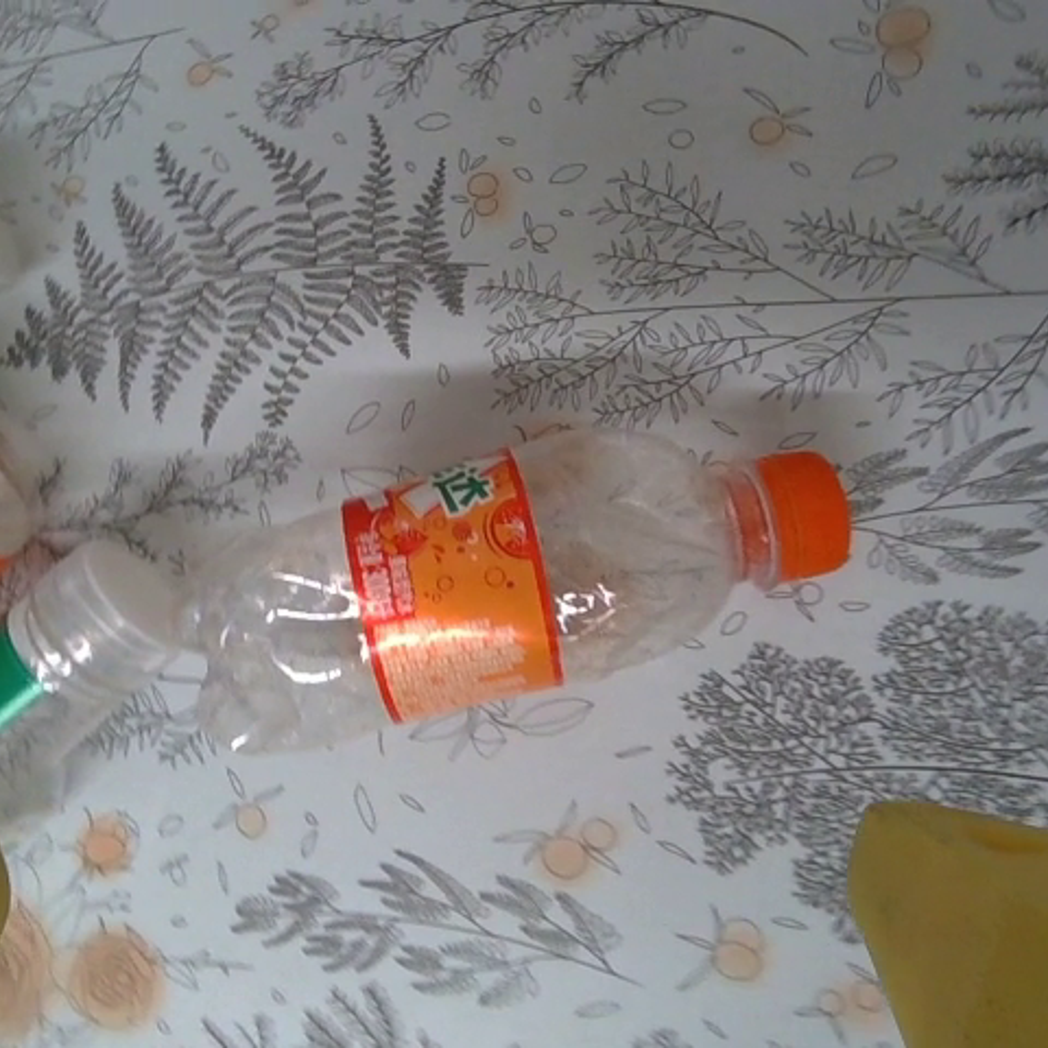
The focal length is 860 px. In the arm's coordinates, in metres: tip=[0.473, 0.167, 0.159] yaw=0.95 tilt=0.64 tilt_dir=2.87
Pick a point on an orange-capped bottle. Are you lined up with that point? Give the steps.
Orange-capped bottle: at (549, 562)
Where the gripper would land if lowered straight down: (553, 735)
Gap right in the picture ≈ 0.006 m
Gap up in the picture ≈ 0.040 m
Picture right, in the arm's axes = (cos(yaw), sin(yaw)) = (cos(0.95), sin(0.95)) = (0.582, 0.813)
Picture up, in the arm's axes = (-sin(yaw), cos(yaw)) = (-0.813, 0.582)
Move = gap right × picture right + gap up × picture up = 0.006 × (0.582, 0.813) + 0.040 × (-0.813, 0.582) = (-0.029, 0.028) m
Goal = tip + move = (0.473, 0.167) + (-0.029, 0.028) = (0.444, 0.195) m
Distance to move = √((-0.029)² + 0.028²) = 0.040 m
Lined up (within 0.02 m)? 0.040 ≥ 0.02, so no
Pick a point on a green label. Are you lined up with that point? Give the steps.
Green label: at (1, 686)
Where the gripper would land if lowered straight down: (553, 735)
Gap right in the picture ≈ -0.134 m
Gap up in the picture ≈ 0.015 m
Picture right, in the arm's axes = (cos(yaw), sin(yaw)) = (cos(0.95), sin(0.95)) = (0.582, 0.813)
Picture up, in the arm's axes = (-sin(yaw), cos(yaw)) = (-0.813, 0.582)
Move = gap right × picture right + gap up × picture up = -0.134 × (0.582, 0.813) + 0.015 × (-0.813, 0.582) = (-0.090, -0.100) m
Goal = tip + move = (0.473, 0.167) + (-0.090, -0.100) = (0.383, 0.067) m
Distance to move = √((-0.090)² + (-0.100)²) = 0.135 m
Lined up (within 0.02 m)? 0.135 ≥ 0.02, so no
